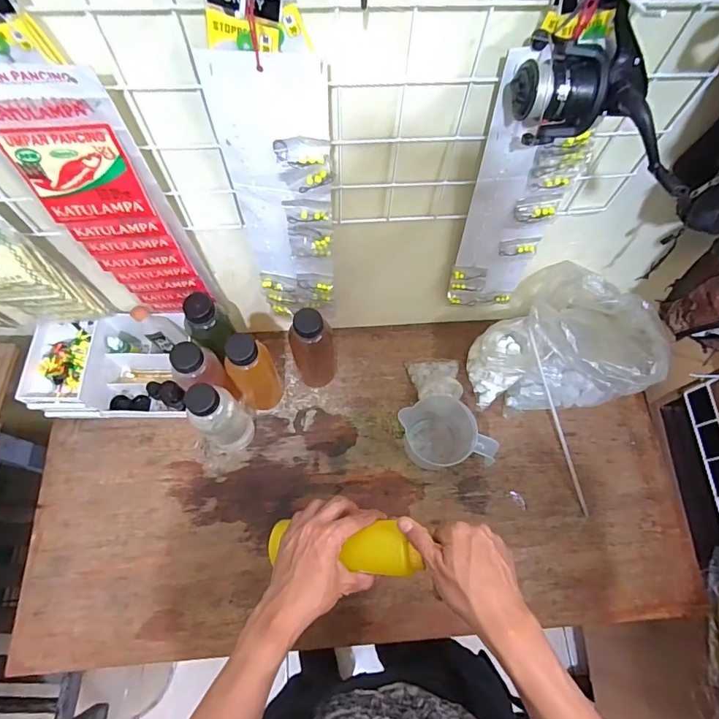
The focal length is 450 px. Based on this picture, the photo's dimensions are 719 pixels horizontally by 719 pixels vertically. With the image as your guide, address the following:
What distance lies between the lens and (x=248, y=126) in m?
0.389

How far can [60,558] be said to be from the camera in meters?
0.657

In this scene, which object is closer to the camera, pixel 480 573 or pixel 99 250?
pixel 480 573

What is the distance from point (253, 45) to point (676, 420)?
89.7cm

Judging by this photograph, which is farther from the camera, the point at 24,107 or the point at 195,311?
the point at 195,311

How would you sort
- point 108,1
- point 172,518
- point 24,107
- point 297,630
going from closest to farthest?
point 108,1, point 24,107, point 297,630, point 172,518

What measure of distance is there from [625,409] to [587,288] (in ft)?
0.803

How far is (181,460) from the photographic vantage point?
70.7 centimetres

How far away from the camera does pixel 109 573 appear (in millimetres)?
644

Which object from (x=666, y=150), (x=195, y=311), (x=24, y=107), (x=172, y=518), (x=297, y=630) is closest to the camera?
(x=24, y=107)

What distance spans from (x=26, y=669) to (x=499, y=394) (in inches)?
30.80

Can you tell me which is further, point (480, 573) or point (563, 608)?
point (563, 608)

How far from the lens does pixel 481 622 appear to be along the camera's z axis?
392mm

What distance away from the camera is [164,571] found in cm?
64.7

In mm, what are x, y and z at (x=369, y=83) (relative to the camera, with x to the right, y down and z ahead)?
(9, -241, 396)

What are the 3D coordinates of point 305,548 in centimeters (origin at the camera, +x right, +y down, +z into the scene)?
(-5.6, 19.8, 46.4)

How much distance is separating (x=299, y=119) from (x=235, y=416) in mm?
413

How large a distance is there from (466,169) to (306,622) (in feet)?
1.621

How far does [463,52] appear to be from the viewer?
377mm

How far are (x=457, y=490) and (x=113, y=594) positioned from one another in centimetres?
52.9

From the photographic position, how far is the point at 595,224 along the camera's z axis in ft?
1.930

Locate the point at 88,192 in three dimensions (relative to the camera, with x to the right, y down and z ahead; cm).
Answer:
(-25.8, -15.9, 43.1)

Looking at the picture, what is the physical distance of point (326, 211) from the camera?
1.553 feet
